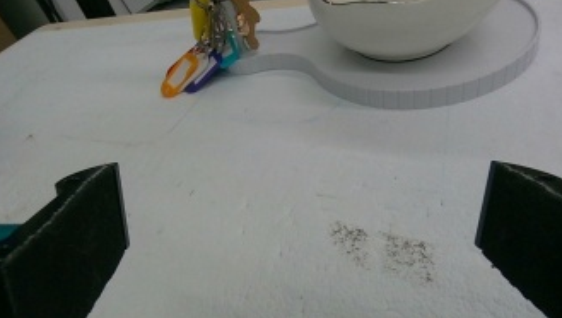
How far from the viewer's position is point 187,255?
0.21m

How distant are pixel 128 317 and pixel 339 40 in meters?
0.22

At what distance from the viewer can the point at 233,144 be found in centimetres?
27.0

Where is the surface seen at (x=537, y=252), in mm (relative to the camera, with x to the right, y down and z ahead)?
(51, 19, 77)

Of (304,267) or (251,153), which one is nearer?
(304,267)

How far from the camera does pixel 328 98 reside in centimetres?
28.4

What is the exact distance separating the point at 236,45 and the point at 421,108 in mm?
166

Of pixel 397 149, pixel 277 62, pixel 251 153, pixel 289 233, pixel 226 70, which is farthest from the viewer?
pixel 226 70

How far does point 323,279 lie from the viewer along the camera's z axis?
7.06 inches

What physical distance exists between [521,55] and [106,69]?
1.335ft

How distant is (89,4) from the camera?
1263 millimetres

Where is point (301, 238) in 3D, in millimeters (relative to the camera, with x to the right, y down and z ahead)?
(11, 42, 199)

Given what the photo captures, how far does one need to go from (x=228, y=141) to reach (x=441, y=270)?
16.5cm

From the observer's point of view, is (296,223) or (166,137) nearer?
(296,223)

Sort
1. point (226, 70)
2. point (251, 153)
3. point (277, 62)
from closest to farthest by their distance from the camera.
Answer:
point (251, 153)
point (277, 62)
point (226, 70)

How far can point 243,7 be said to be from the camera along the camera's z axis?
0.31 m

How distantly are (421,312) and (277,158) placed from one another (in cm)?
12.7

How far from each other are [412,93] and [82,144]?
272mm

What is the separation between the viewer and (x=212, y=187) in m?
0.24

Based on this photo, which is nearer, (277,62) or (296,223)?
(296,223)

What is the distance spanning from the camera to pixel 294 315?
16.9 centimetres

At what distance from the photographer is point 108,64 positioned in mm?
438

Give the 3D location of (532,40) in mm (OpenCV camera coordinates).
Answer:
(170, -81, 261)
